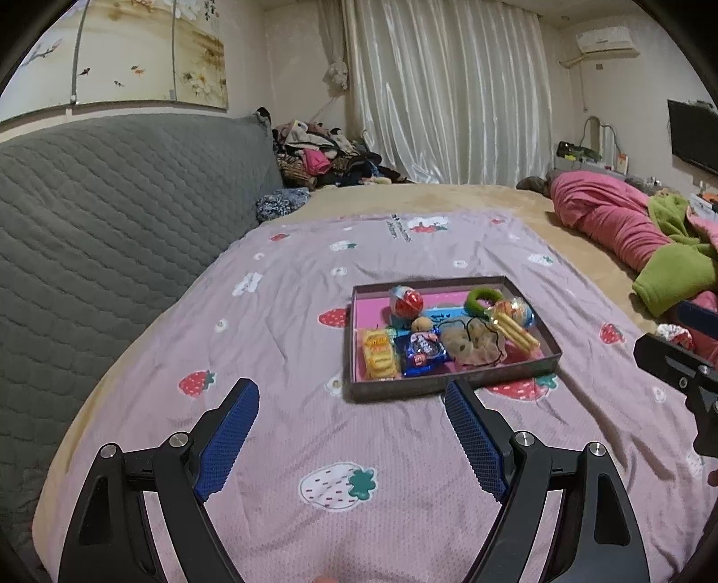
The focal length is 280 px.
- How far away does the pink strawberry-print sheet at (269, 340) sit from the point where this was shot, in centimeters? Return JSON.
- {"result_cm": 44.6}
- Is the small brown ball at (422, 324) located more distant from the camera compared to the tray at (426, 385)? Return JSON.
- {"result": true}
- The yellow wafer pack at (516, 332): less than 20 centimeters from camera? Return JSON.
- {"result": false}
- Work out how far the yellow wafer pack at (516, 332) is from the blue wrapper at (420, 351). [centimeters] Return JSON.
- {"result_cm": 14.1}
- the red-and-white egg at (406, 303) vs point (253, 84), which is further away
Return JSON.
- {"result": "point (253, 84)"}
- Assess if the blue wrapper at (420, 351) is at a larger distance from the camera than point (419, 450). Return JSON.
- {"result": true}
